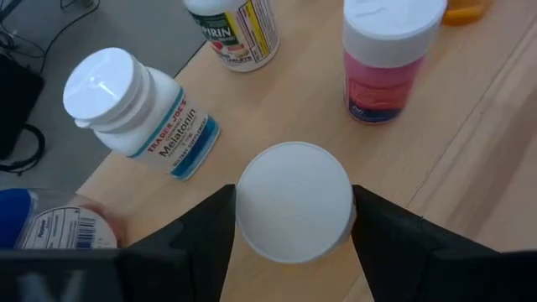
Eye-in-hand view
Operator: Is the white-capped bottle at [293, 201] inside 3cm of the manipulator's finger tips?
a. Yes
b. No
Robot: a
